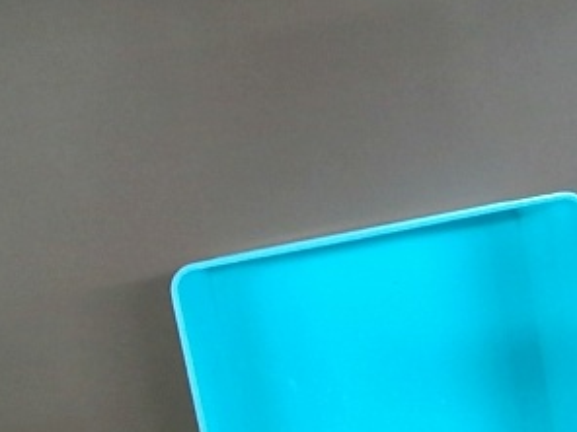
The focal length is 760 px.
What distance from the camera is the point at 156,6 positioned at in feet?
1.69

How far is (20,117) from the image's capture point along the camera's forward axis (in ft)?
1.70

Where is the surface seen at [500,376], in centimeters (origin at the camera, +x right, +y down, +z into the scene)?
(14.7, 11.2, 52.6)

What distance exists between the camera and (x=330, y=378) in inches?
20.74

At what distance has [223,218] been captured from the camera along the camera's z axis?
52.3 cm

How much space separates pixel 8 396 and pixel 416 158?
332 millimetres

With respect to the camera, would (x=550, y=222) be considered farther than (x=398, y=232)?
No

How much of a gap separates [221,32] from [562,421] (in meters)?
0.35

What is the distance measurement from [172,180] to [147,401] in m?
0.16

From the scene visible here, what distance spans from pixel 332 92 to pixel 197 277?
158mm

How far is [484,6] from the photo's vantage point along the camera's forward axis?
0.52m

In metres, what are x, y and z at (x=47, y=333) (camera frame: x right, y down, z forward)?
(-0.170, 0.083, 0.527)

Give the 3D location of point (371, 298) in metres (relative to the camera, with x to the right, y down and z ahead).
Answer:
(0.057, 0.057, 0.524)

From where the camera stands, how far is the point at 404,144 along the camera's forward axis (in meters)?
0.52

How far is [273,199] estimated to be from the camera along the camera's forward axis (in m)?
0.52

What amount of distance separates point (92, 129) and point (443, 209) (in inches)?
9.78

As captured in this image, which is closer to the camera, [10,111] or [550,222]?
[550,222]

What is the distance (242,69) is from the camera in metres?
0.52

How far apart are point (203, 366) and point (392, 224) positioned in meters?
0.16

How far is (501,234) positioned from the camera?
52.1 centimetres

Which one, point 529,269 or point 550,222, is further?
point 529,269
